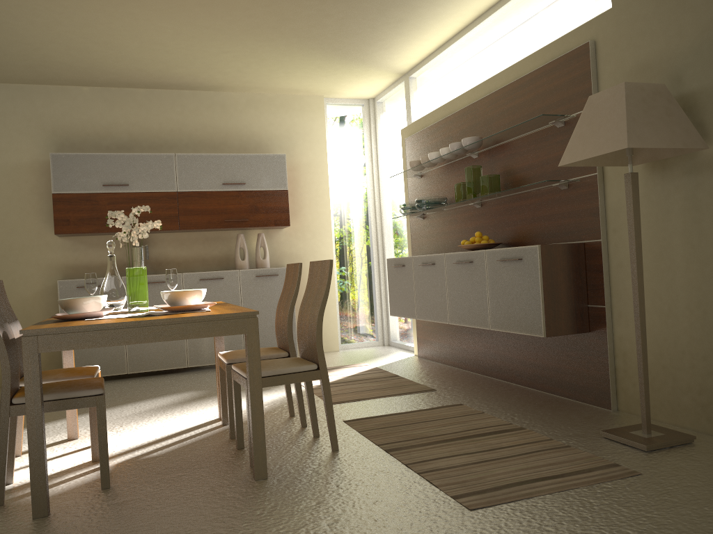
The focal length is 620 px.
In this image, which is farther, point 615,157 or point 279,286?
point 279,286

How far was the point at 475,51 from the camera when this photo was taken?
5.28m

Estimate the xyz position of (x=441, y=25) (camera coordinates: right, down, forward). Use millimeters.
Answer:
(725, -2073, 5289)

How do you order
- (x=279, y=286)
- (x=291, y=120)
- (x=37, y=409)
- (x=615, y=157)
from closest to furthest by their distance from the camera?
(x=37, y=409), (x=615, y=157), (x=279, y=286), (x=291, y=120)

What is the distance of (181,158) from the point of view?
6.32 m

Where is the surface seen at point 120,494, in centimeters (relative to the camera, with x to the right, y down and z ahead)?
(-107, 103, 280)

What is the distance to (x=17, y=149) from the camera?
613 centimetres

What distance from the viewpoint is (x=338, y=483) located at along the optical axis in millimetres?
2776

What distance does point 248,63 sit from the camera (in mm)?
5958

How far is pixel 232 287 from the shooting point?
6469 mm

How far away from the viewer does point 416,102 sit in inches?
253

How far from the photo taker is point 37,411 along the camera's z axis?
102 inches

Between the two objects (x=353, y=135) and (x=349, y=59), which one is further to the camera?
(x=353, y=135)

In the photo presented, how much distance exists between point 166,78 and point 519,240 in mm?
3947

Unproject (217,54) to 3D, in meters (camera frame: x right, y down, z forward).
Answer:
(-1.27, -1.95, 5.66)

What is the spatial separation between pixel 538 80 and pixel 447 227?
5.57 ft

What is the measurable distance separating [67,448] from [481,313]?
283cm

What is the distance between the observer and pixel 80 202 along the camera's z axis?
19.7 feet

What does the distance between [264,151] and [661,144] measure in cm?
481

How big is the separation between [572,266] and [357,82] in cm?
379

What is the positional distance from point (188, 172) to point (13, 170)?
169 centimetres

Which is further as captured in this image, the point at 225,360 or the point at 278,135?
the point at 278,135

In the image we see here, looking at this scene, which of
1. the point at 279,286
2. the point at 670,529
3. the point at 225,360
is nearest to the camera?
the point at 670,529
